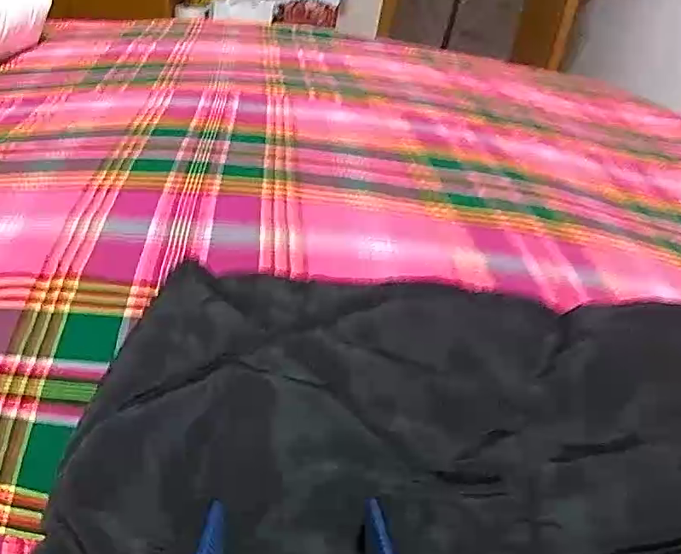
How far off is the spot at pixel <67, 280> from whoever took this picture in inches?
About 11.2 inches
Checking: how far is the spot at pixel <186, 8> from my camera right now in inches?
About 76.8 inches
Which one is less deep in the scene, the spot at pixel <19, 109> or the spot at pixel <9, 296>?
The spot at pixel <9, 296>
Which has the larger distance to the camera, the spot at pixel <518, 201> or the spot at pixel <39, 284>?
The spot at pixel <518, 201>
